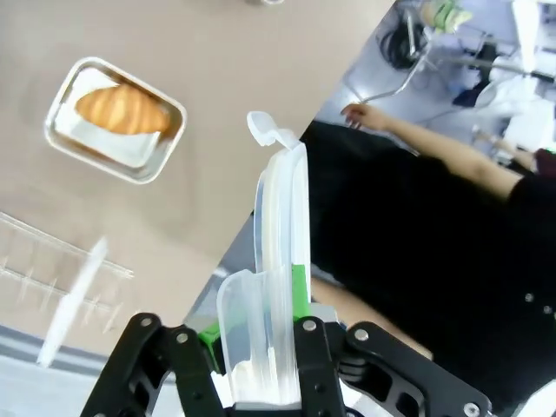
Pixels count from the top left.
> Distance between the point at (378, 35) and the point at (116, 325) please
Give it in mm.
About 2038 millimeters, straight-line.
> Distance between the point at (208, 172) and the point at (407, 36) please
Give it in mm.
About 1958 millimeters, straight-line.
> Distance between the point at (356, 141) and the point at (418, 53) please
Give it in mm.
About 1658 millimeters, straight-line.
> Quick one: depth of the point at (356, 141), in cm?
72.1 centimeters.
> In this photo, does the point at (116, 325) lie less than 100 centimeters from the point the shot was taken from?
Yes.
